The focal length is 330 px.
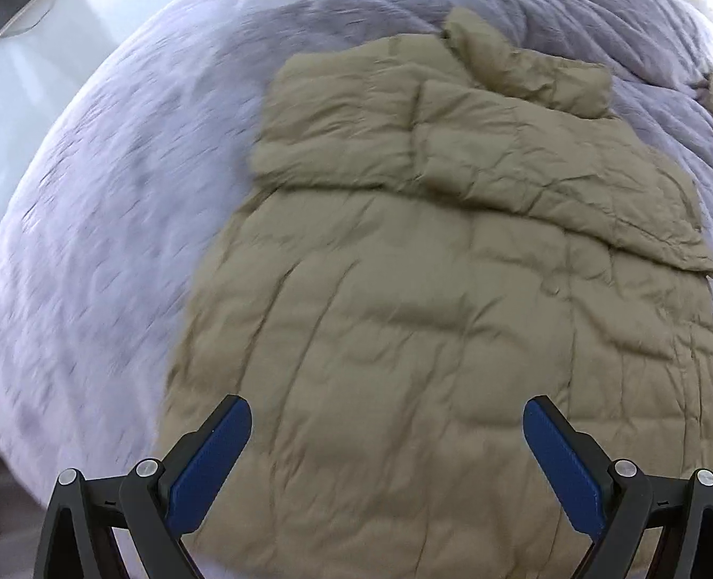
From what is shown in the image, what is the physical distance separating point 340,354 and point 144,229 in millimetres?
250

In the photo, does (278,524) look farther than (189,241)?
No

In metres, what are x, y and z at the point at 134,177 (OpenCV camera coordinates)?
(-0.265, -0.134, 0.311)

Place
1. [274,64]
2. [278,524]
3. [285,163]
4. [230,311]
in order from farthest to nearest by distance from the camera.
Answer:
[274,64] → [285,163] → [230,311] → [278,524]

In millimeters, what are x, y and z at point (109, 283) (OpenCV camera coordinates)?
(-262, -10, 276)

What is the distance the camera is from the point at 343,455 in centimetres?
19.0

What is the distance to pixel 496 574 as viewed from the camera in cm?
15.1

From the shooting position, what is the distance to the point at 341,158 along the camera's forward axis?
0.873 feet

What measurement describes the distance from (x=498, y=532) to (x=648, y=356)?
0.649 ft

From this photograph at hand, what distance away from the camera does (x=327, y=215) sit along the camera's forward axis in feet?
0.846

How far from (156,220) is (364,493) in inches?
12.36

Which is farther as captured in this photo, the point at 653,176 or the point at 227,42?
the point at 227,42

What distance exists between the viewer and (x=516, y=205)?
0.250 m

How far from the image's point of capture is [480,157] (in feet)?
0.838

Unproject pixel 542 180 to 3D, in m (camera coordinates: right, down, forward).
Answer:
(0.160, -0.098, 0.245)

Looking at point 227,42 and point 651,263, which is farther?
point 227,42

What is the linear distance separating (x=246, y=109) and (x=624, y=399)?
0.464m

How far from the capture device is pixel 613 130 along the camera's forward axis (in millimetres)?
275

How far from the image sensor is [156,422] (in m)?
0.233

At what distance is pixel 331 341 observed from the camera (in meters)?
0.217

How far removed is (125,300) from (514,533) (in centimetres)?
38.6

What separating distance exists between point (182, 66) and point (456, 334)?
1.704ft

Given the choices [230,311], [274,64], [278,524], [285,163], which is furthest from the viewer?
[274,64]
